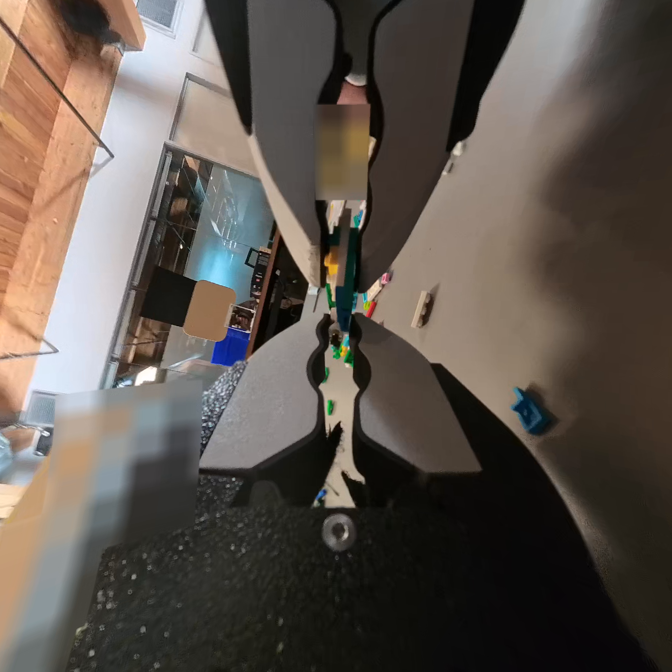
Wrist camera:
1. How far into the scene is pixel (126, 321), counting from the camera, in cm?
354.9 cm
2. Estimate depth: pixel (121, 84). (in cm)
337.6 cm
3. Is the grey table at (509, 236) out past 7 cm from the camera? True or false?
True
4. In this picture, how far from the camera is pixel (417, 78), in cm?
8.4 cm
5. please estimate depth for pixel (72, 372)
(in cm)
330.7 cm
